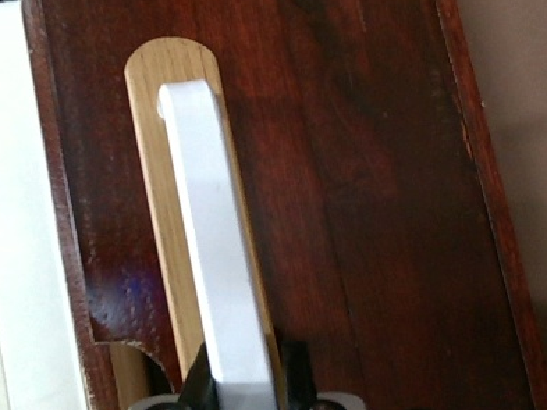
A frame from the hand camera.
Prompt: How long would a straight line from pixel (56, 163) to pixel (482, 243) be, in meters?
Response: ~0.197 m

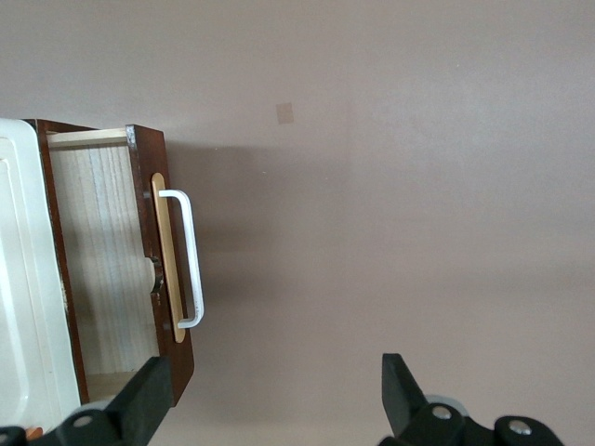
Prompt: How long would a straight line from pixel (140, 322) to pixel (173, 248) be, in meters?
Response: ~0.104 m

